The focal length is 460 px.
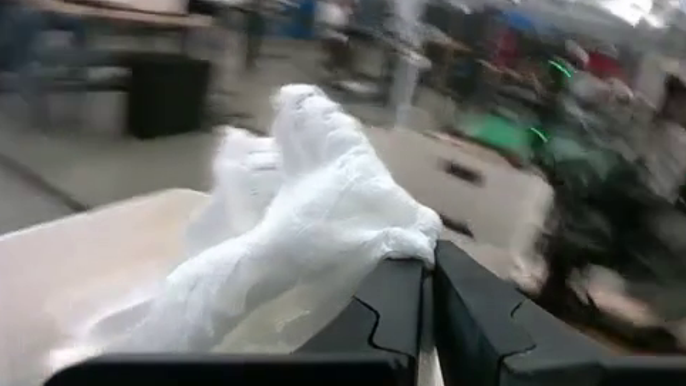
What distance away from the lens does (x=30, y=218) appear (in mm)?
2325

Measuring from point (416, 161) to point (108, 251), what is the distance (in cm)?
59.3

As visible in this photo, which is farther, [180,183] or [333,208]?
[180,183]

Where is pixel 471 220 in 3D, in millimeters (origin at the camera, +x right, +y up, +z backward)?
(240, -50, -840)

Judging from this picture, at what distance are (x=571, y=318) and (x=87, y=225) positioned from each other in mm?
767

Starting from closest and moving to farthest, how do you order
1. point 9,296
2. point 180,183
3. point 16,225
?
point 9,296, point 16,225, point 180,183

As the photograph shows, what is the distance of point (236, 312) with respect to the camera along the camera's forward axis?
4.45 inches

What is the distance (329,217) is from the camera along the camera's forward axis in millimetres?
111

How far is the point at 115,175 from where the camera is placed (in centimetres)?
292.9

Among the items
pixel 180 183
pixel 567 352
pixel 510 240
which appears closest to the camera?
pixel 567 352

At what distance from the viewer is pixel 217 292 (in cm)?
11.4

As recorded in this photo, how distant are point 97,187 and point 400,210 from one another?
2981 mm

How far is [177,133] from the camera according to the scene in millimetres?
3798

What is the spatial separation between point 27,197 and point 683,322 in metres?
2.807

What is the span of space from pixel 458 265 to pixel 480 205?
0.774 meters

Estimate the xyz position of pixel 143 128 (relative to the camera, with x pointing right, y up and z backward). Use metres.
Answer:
(-1.478, 0.480, -3.568)

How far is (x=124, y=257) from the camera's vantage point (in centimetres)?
40.8

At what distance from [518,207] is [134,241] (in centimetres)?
61.8

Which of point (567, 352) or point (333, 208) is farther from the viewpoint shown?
point (333, 208)

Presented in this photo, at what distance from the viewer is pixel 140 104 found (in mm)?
3532

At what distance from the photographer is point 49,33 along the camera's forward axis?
3.286 meters

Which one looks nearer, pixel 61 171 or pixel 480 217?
pixel 480 217

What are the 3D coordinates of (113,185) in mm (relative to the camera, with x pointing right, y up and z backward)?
(-1327, 43, -2806)
